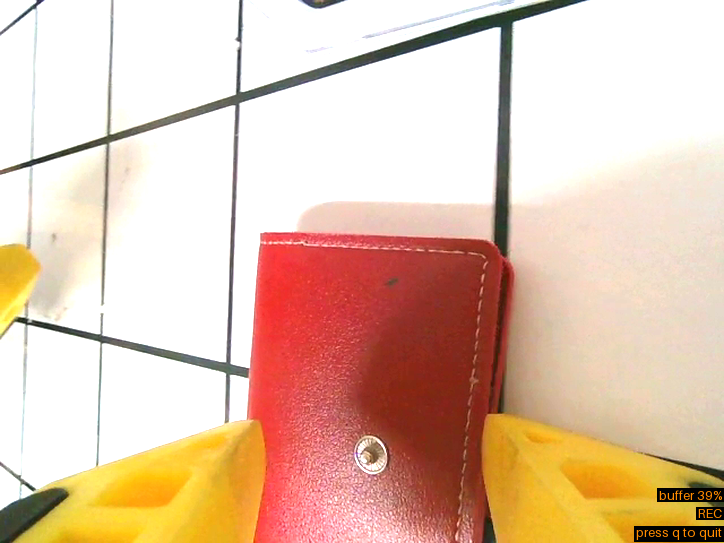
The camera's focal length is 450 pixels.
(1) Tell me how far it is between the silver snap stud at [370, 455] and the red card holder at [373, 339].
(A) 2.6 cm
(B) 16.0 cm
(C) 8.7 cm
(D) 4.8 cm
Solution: (A)
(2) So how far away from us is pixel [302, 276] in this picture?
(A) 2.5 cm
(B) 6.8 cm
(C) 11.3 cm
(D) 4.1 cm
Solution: (C)
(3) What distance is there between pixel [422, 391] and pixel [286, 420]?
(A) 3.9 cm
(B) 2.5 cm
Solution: (A)
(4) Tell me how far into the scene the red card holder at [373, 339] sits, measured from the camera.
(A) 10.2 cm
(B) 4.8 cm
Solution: (A)
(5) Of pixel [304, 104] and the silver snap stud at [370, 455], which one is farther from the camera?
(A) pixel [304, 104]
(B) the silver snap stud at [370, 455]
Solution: (A)
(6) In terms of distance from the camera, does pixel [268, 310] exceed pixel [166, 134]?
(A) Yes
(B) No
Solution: (B)
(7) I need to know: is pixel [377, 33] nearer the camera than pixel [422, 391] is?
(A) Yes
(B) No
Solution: (B)
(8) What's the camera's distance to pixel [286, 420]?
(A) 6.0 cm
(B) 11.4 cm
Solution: (B)
